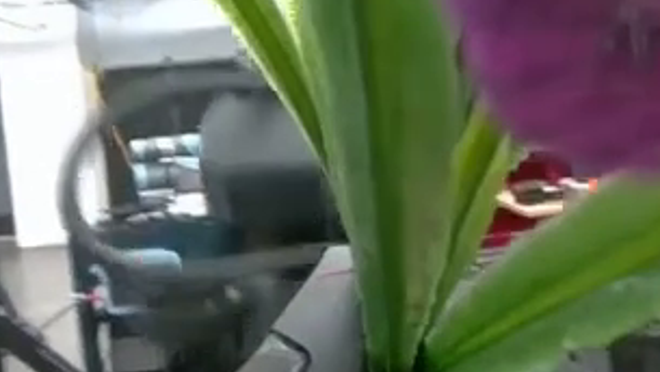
### What's the z-distance of pixel x=33, y=200 from the camera?
4.97 m

### Give the depth of pixel x=355, y=314 relative to the camera.
0.08 m

### How far does the camera sit from pixel x=115, y=11?
4.79 m

### Is pixel x=18, y=353 nearer than 1 m to the camera or not? Yes or no?
yes

### Hey, which is nearer the camera, pixel x=40, y=213 or pixel x=167, y=215?
pixel x=167, y=215

### Roughly how far is pixel x=167, y=215 from pixel x=139, y=331 in the actual scene?
0.50 m

### What's the distance from my viewpoint to pixel x=139, y=331?
2.80 m

### what's the real distance pixel x=40, y=213 to pixel x=18, y=353
4.64 m

